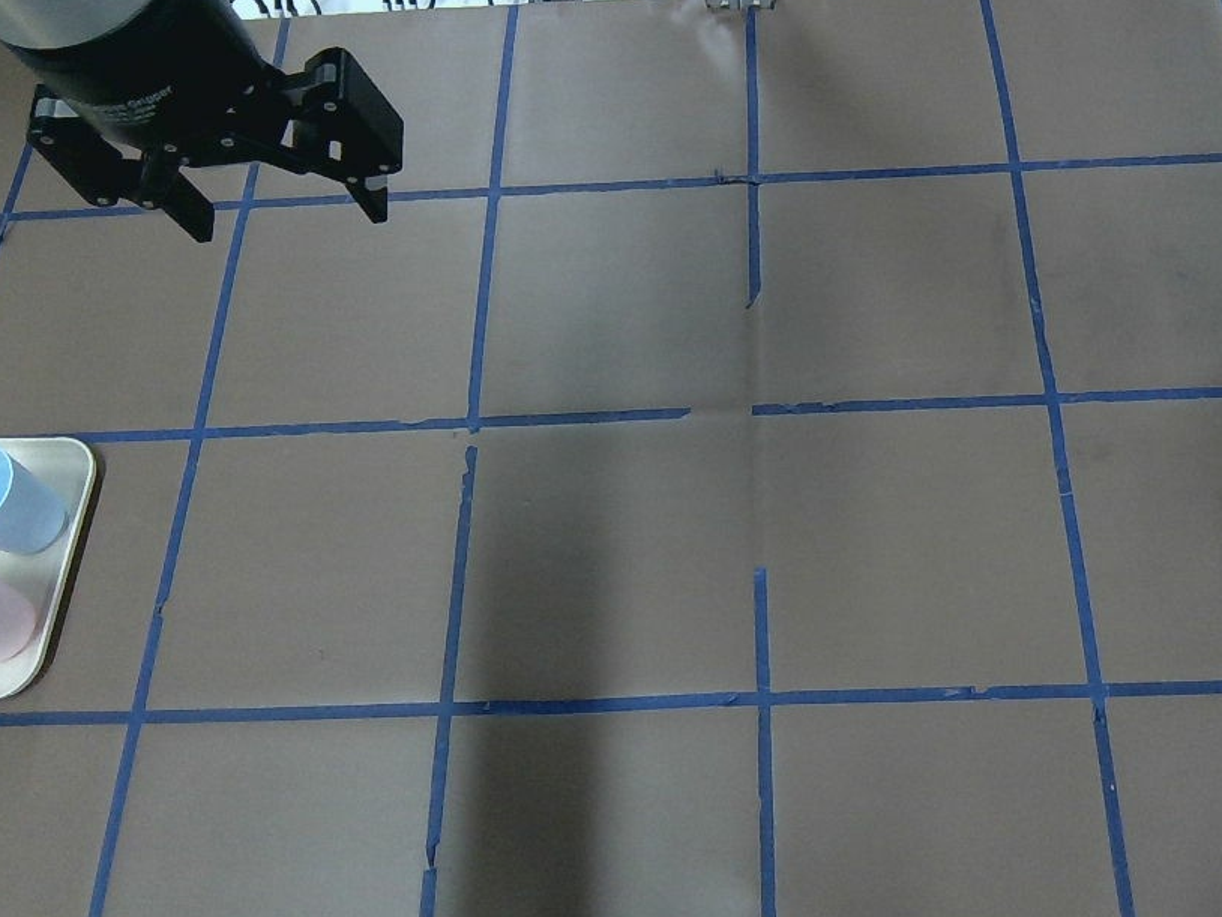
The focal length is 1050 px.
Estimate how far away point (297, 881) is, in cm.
74.8
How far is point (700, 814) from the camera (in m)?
0.753
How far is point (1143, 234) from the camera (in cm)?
93.9
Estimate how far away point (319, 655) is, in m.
0.817
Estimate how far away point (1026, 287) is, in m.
0.916
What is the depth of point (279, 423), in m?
0.903
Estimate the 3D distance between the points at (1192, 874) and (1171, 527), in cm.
25.3
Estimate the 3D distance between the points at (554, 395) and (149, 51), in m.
0.533
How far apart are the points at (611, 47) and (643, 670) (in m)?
0.626
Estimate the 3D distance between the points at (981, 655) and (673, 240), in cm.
45.0
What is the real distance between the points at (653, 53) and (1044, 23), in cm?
38.8
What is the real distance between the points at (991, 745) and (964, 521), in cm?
17.1
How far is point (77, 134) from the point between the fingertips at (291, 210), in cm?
10.3
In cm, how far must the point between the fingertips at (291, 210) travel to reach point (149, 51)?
16.4
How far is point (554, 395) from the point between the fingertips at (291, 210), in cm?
37.4
